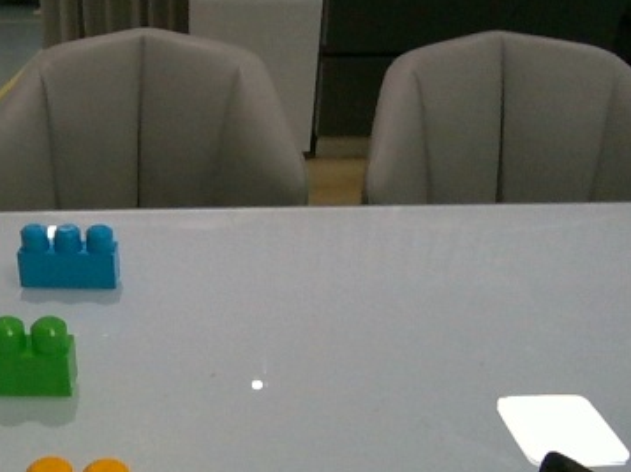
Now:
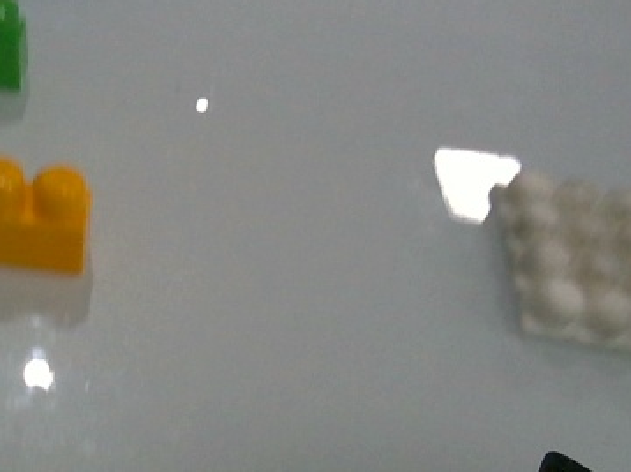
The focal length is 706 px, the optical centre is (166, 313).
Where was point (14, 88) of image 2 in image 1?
[66, 394]
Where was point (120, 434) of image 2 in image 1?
out of view
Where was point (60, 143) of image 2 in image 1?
[109, 438]
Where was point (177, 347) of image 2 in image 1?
out of view
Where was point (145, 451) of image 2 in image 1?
out of view
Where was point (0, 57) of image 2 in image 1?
[53, 369]
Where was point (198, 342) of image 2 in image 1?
out of view
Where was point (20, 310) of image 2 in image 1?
out of view
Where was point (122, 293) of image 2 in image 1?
out of view
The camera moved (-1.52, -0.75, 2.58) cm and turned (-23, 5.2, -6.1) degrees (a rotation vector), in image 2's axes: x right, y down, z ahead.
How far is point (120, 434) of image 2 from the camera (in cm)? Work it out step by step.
Same point in image 1: out of view, so can't triangulate
Depth by eye ≈ 34.2 cm
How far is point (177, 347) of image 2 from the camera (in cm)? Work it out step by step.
Same point in image 1: out of view, so can't triangulate
Depth by eye ≈ 37.6 cm
